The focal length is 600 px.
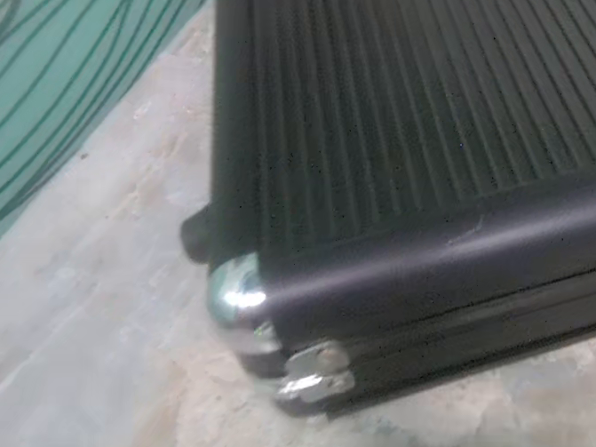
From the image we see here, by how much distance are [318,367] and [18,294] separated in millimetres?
152

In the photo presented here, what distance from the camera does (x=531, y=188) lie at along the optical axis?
0.14m

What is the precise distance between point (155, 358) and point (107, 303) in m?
0.04

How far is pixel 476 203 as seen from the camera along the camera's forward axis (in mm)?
143

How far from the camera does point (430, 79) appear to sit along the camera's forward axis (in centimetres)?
17.7

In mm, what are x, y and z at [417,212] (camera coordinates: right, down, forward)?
(30, -2, 148)

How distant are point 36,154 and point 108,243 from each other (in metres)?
0.10

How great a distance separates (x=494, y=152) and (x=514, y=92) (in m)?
0.02

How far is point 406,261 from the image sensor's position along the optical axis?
0.474 feet

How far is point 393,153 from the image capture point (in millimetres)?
162

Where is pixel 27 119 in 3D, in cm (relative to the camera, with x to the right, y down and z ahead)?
(-11.9, -4.7, 33.9)

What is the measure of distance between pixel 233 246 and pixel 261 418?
0.07 meters

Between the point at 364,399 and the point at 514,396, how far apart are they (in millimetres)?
46

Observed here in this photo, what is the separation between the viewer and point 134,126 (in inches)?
12.53

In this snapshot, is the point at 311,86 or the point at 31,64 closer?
the point at 311,86

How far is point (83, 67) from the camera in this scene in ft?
1.20

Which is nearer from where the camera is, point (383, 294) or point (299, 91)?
point (383, 294)

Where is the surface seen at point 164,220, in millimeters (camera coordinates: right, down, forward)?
(-49, -1, 273)

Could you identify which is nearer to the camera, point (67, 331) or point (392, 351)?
point (392, 351)

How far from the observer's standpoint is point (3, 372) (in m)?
0.25

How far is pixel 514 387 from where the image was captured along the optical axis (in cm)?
17.7

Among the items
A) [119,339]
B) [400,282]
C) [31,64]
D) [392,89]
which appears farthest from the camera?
[31,64]

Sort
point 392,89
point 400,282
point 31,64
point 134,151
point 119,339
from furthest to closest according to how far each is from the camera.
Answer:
1. point 31,64
2. point 134,151
3. point 119,339
4. point 392,89
5. point 400,282
